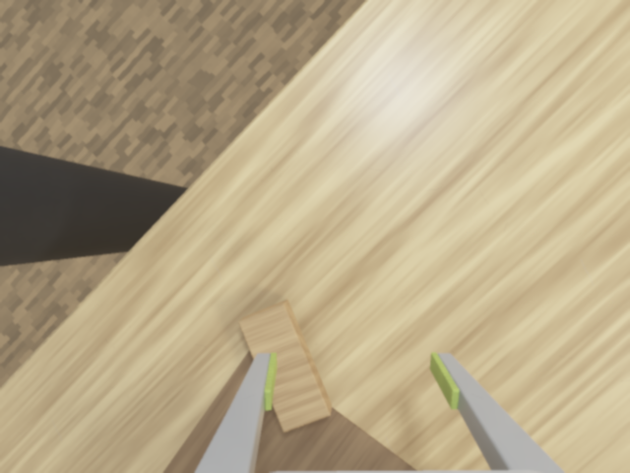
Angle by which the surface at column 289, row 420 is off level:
0 deg
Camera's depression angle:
84 deg
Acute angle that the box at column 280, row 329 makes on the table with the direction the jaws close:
67 deg
